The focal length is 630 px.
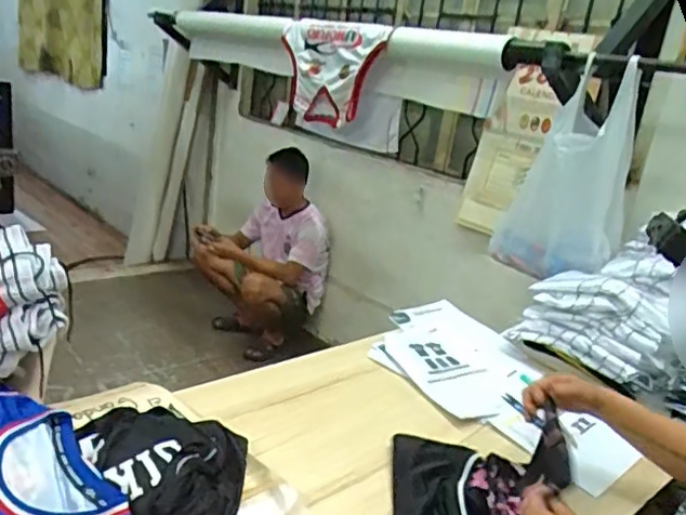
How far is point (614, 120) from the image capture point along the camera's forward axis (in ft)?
4.460

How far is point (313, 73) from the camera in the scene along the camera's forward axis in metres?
2.117

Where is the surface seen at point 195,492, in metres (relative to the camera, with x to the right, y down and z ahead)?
(-0.180, 0.287, 0.762)

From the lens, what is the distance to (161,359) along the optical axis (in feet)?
8.253

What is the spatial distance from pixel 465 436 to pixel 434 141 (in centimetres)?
152.6

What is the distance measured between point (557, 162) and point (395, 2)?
1.183 m

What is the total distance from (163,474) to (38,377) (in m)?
0.377

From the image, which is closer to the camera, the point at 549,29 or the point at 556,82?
the point at 556,82

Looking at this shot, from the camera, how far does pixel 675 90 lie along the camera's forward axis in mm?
1600

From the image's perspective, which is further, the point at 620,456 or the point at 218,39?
the point at 218,39

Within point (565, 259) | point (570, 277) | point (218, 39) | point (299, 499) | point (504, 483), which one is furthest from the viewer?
point (218, 39)

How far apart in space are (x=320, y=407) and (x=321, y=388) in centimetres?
5.6

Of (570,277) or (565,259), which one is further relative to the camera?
(565,259)

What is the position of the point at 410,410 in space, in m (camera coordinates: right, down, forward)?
(0.121, 0.274, 1.120)

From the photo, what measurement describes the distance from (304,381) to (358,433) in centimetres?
16.4

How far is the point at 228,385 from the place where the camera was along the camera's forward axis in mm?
1115

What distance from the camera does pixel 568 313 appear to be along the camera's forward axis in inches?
51.26

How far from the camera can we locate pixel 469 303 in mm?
2209

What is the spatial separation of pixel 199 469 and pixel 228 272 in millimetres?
1846

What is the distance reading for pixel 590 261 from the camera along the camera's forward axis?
1497 millimetres

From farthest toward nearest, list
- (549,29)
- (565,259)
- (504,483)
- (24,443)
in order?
(549,29)
(565,259)
(504,483)
(24,443)

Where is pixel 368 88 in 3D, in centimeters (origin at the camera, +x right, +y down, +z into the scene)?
(7.9, -52.5, 193.9)

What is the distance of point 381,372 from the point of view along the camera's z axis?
1.226m
